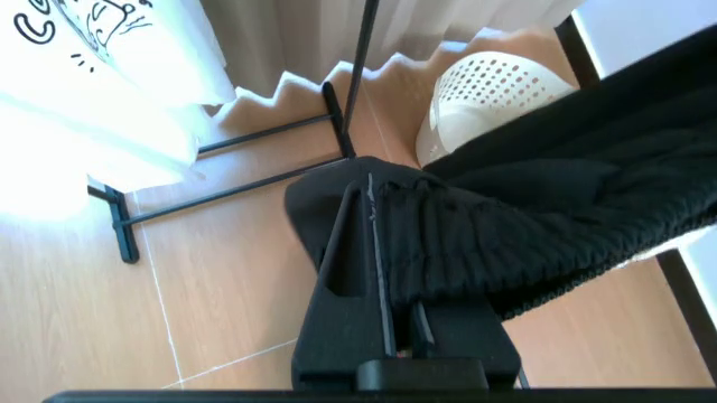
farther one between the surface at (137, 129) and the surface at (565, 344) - The surface at (565, 344).
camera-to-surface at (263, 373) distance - 111.5 cm.
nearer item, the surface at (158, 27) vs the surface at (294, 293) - The surface at (158, 27).
